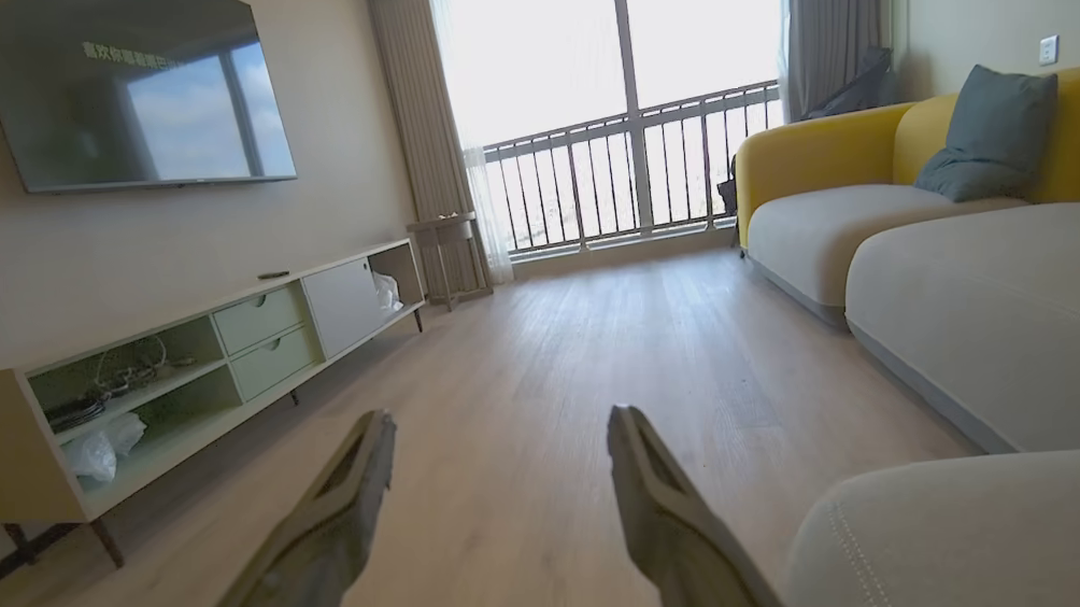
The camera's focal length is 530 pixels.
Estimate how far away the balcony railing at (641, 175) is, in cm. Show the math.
Actual span ≈ 73.5 cm
Opposite edges: (628, 114), (653, 231)
Span in pixels = √((653 − 628)² + (231 − 114)²) = 120 px
Distance from the camera = focal length × actual span / span in pixels = 530 × 73.5 / 120 = 324.6 cm
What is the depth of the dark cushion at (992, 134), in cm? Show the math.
Actual span ≈ 32.2 cm
Opposite edges: (968, 200), (1016, 74)
Span in pixels = √((1016 − 968)² + (200 − 74)²) = 135 px
Distance from the camera = focal length × actual span / span in pixels = 530 × 32.2 / 135 = 126.4 cm
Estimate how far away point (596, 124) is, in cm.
331.4
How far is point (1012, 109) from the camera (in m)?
1.25
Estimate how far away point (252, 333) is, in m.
1.57
